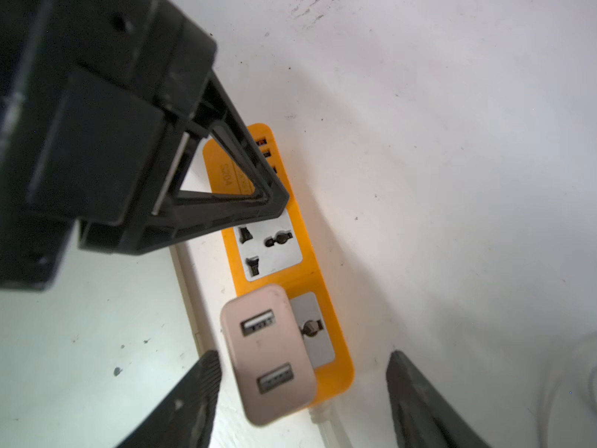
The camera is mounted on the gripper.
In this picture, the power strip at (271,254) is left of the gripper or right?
Left.
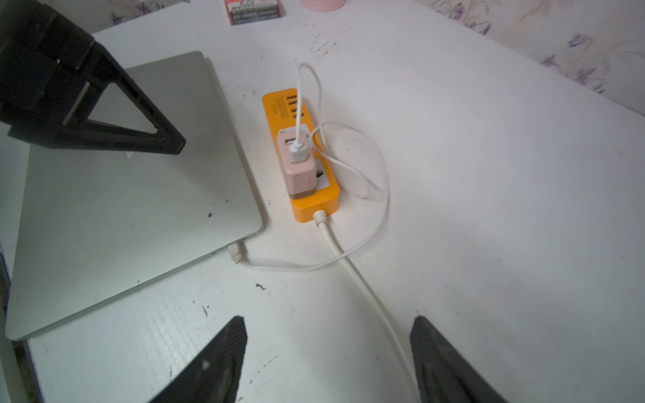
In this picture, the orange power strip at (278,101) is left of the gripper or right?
Left.
